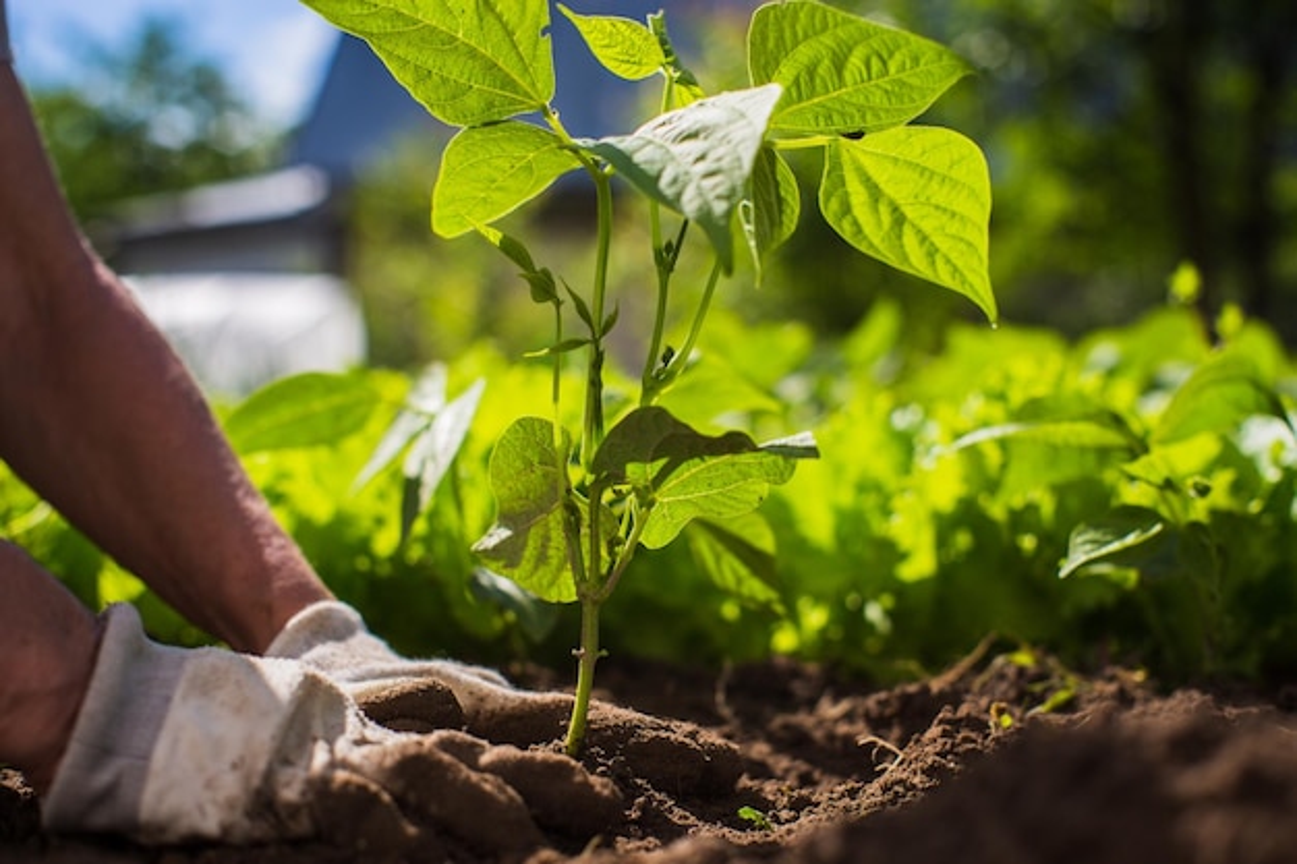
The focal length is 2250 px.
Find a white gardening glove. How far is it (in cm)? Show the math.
Pixel: (291, 763)
Edges: (75, 726), (618, 813)
Size in pixels = sqrt((618 - 75)^2 + (813 - 726)^2) = 550 px
True size: about 20.5 cm
Distance = focal length * true size / size in pixels = 2250 * 20.5 / 550 = 83.9 cm
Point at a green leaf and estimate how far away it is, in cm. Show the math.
Pixel: (690, 471)
Edges: (591, 465), (813, 456)
Size in pixels = sqrt((813 - 591)^2 + (465 - 456)^2) = 222 px
True size: about 8.8 cm
Distance = focal length * true size / size in pixels = 2250 * 8.8 / 222 = 89.2 cm
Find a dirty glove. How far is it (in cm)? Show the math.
Pixel: (496, 701)
Edges: (276, 639), (736, 775)
Size in pixels = sqrt((736 - 276)^2 + (775 - 639)^2) = 480 px
True size: about 20.7 cm
Distance = focal length * true size / size in pixels = 2250 * 20.7 / 480 = 97.0 cm
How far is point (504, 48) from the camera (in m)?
0.875
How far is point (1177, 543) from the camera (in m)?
1.103
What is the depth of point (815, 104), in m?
0.875
